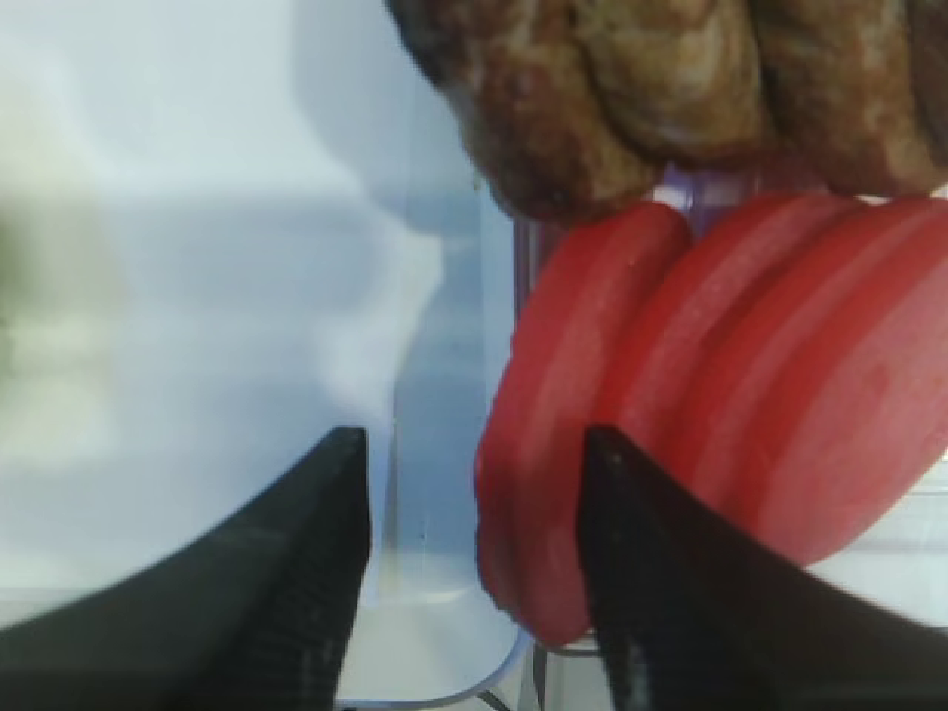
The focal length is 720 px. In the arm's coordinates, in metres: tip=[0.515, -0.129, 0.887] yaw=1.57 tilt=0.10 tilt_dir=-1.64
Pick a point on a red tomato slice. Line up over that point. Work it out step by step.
Red tomato slice: at (608, 267)
Spot straight below the gripper: (475, 482)
Offset right in the picture ≈ 0.020 m
Offset up in the picture ≈ 0.037 m
Picture right, in the arm's axes = (cos(yaw), sin(yaw)) = (cos(1.57), sin(1.57)) = (0.001, 1.000)
Picture up, in the arm's axes = (-sin(yaw), cos(yaw)) = (-1.000, 0.001)
Move = offset right * picture right + offset up * picture up = 0.020 * (0.001, 1.000) + 0.037 * (-1.000, 0.001) = (-0.037, 0.020) m
Goal = tip + move = (0.515, -0.129) + (-0.037, 0.020) = (0.478, -0.109) m
Distance to move = sqrt((-0.037)^2 + 0.020^2) = 0.042 m
Lined up already (within 0.02 m)? 0.042 >= 0.02, so no
